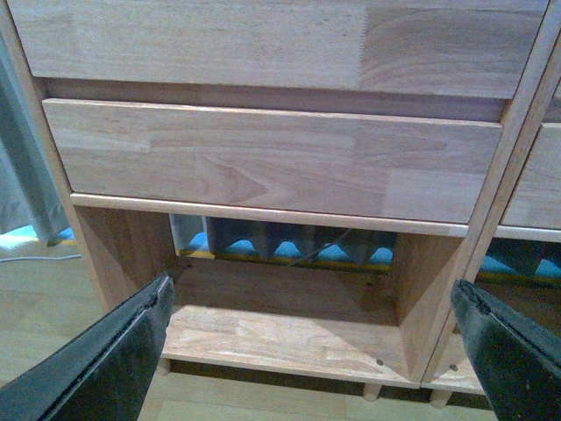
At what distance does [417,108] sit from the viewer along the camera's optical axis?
389 millimetres

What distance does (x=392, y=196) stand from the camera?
443 mm

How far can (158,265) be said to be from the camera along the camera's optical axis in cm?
84.3

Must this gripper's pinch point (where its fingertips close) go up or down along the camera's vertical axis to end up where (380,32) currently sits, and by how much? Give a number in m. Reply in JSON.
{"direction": "up", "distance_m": 0.203}

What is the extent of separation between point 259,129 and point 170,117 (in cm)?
11.0

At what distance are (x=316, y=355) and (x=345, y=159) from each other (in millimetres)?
443

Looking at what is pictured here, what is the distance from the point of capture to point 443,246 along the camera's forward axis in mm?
538

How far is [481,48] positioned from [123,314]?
40.0cm

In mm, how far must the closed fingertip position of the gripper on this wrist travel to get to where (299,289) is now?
772

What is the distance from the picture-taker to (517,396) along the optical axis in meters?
0.077

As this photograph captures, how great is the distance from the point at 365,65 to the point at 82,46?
0.315m

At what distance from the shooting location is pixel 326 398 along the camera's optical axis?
0.734 metres

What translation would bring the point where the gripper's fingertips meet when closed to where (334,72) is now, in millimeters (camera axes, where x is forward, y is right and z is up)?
(270, 49, 174)

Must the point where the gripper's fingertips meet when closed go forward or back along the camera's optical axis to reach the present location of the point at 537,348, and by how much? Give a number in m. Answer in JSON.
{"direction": "back", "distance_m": 0.030}

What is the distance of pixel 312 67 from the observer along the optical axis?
37.1cm

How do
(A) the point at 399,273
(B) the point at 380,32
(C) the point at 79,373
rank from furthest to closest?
(A) the point at 399,273, (B) the point at 380,32, (C) the point at 79,373

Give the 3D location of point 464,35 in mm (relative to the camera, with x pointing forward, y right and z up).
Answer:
(338, 180, 175)

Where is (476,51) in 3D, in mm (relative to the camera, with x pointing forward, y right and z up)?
(345, 195, 163)

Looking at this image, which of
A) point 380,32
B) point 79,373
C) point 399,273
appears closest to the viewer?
point 79,373

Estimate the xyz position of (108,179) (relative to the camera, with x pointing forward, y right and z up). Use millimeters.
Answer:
(484, -239, 50)

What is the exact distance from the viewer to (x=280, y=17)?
349mm

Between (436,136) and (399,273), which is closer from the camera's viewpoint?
(436,136)

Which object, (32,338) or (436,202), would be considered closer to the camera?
(436,202)

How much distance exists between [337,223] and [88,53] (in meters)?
0.361

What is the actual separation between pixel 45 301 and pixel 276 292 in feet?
2.118

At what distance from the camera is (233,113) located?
1.340ft
